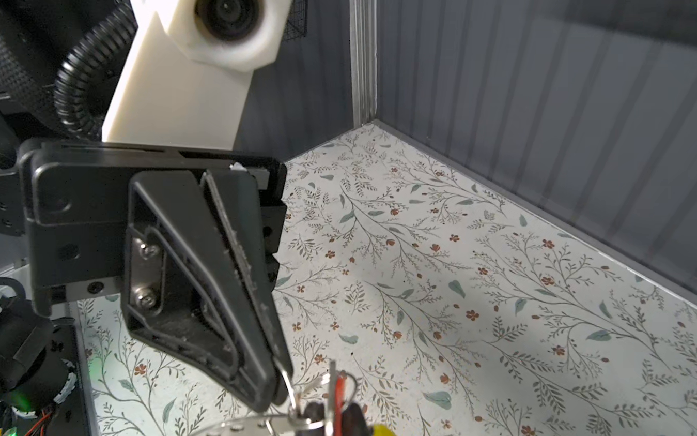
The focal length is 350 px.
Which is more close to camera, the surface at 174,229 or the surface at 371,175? surface at 174,229
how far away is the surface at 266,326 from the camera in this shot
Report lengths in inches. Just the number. 4.1
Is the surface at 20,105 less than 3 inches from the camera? No
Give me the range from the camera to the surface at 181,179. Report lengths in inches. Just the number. 4.9
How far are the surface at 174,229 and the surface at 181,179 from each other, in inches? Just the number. 0.9
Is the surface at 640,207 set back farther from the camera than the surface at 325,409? Yes
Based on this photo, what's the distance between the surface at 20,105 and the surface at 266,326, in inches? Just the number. 6.5
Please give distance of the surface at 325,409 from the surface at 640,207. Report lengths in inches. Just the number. 24.8
